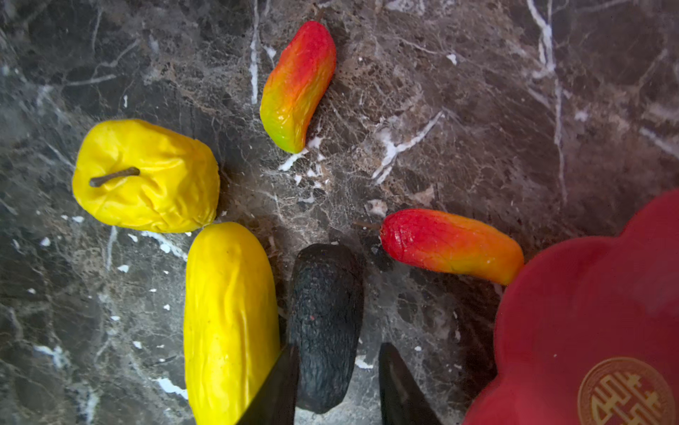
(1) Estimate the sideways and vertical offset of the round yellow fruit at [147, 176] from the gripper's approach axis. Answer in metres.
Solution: 0.098 m to the left, then 0.050 m up
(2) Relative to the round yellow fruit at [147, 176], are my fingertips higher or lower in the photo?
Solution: lower
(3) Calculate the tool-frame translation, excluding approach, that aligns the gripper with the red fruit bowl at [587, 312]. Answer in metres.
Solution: 0.166 m to the right, then 0.034 m down
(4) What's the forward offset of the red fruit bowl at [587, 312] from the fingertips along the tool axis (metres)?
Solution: 0.050 m
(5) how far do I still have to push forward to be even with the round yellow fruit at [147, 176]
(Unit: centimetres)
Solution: 6.0 cm
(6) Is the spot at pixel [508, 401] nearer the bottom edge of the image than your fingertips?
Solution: yes
